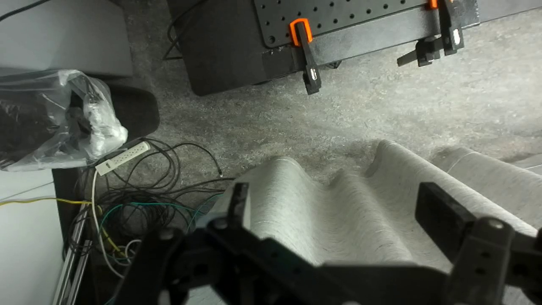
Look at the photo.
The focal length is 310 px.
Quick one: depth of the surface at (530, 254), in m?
0.109 m
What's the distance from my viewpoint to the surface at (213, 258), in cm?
11.3 cm
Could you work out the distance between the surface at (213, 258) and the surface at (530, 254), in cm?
11.2 cm
